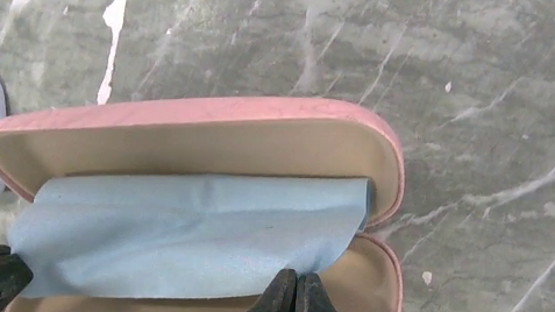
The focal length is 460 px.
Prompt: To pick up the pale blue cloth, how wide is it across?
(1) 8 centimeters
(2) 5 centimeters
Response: (2) 5 centimeters

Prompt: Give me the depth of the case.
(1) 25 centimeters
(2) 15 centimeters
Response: (2) 15 centimeters

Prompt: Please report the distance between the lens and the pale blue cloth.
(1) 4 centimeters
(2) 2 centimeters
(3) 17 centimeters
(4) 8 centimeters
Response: (3) 17 centimeters

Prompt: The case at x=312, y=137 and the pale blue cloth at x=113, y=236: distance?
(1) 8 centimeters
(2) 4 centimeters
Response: (1) 8 centimeters

